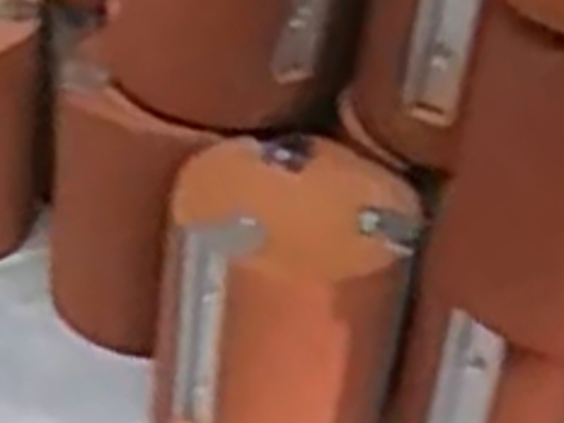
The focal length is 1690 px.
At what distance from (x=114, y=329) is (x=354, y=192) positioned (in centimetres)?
12.6

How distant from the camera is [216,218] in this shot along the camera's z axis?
534 millimetres

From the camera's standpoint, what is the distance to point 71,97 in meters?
0.571

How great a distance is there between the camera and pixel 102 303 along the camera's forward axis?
0.620 m

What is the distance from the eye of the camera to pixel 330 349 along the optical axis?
53.0cm

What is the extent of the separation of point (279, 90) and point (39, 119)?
0.107 meters

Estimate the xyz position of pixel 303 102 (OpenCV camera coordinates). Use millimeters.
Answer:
(7, -37, 582)

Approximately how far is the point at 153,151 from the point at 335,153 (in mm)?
60

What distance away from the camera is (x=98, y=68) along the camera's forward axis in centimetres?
58.4

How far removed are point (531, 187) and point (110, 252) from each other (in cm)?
18.3

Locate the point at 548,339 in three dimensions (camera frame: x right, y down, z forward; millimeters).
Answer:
(75, 37, 494)

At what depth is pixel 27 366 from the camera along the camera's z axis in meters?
0.605

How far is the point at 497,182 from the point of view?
489 mm

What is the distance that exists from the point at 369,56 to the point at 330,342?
101 mm

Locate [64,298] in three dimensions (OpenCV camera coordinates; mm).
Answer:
(-81, 33, 629)

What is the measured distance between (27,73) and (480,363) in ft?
0.662

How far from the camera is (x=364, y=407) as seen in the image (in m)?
0.575

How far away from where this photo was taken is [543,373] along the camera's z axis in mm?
509
